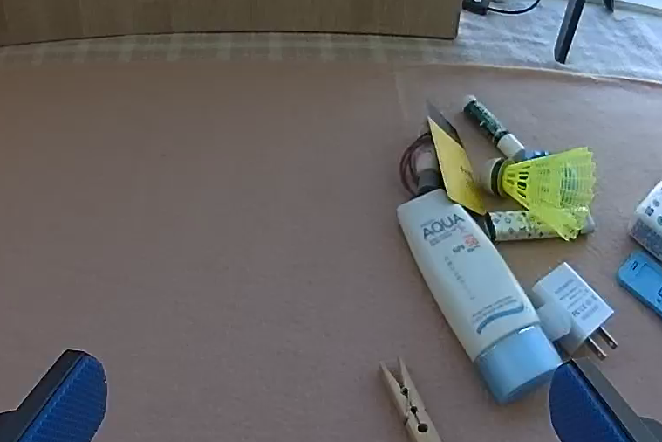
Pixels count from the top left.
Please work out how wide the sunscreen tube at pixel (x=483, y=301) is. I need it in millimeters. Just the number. 46
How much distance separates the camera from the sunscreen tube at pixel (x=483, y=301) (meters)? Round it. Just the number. 0.29
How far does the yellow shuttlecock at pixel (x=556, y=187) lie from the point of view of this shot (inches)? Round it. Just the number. 13
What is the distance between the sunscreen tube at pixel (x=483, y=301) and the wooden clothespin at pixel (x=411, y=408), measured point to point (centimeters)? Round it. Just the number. 7
